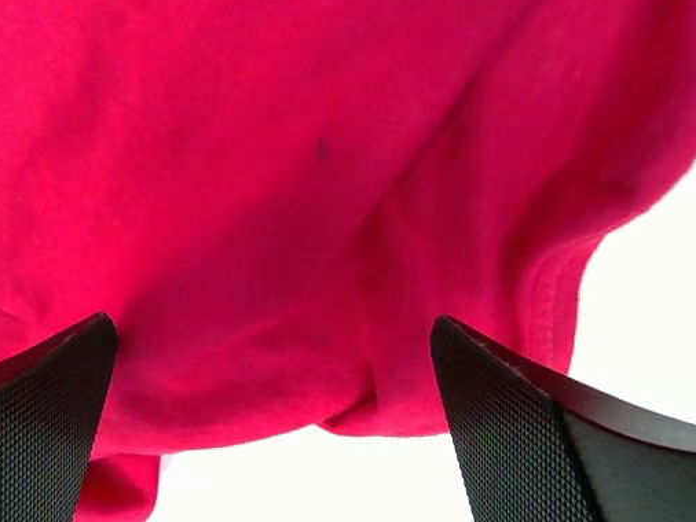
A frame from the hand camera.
forward distance from the jaw tips along the gripper's pointing direction to the red cloth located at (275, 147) ... 3 cm.
